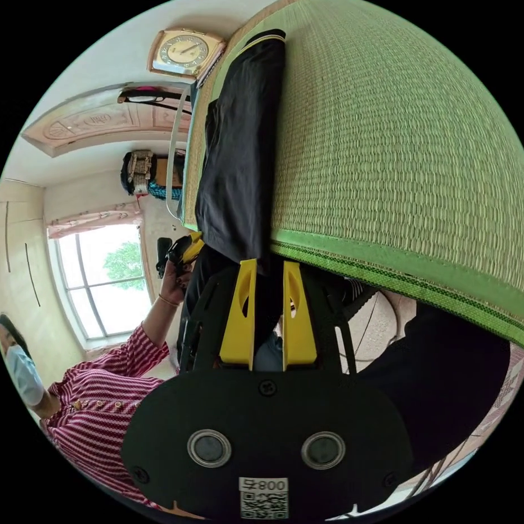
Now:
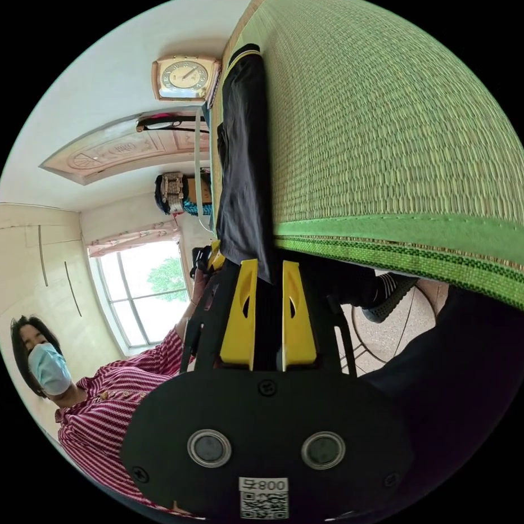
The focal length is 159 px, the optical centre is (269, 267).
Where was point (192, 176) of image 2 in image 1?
[163, 156]
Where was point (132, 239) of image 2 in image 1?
[92, 220]
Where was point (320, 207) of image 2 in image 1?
[341, 226]
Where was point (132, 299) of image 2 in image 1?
[89, 287]
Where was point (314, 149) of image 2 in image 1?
[341, 165]
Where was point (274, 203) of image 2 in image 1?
[277, 207]
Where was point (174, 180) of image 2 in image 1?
[142, 159]
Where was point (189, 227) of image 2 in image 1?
[151, 211]
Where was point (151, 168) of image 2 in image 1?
[122, 143]
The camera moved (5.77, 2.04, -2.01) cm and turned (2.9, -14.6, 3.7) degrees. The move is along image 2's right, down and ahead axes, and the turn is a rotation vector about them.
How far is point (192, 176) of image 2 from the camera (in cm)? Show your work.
Match in image 1: (163, 156)
Lens distortion: too large to triangulate
Estimated depth ≈ 227.6 cm
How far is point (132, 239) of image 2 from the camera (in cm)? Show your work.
Match in image 1: (92, 220)
Lens distortion: too large to triangulate
Estimated depth ≈ 253.4 cm
